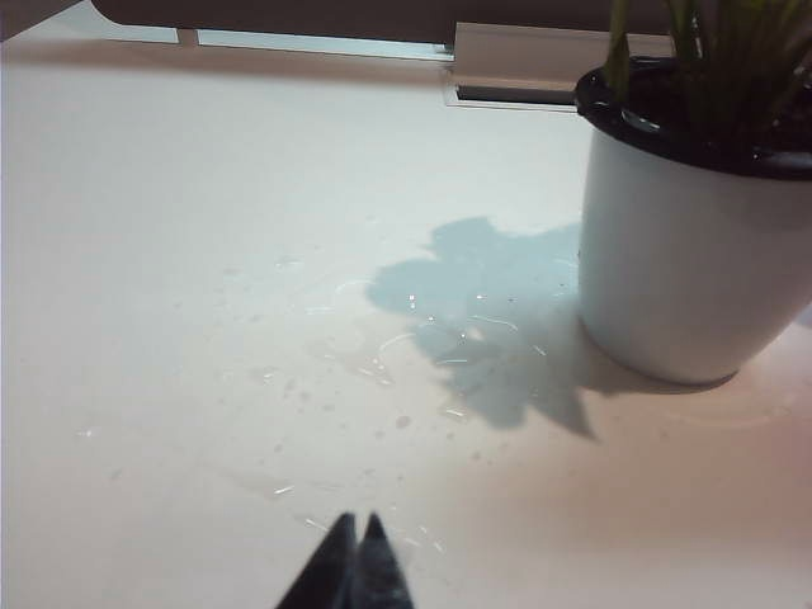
**Question:** need the TCP aimed at the plant located at 742,70, camera frame up or down?
**Answer:** Direction: up.

**Question:** Teleop check — nudging the hand 80 mm forward, would it still be short of the plant located at 742,70? Write 1 for yes and 0 for no.
**Answer:** 1

**Question:** Euclidean distance, fingertips → the white pot located at 698,254?
**Answer:** 194 mm.

**Question:** Does aligning the hand with the plant located at 742,70 involve moving right? Write 1 for yes and 0 for no.
**Answer:** 1

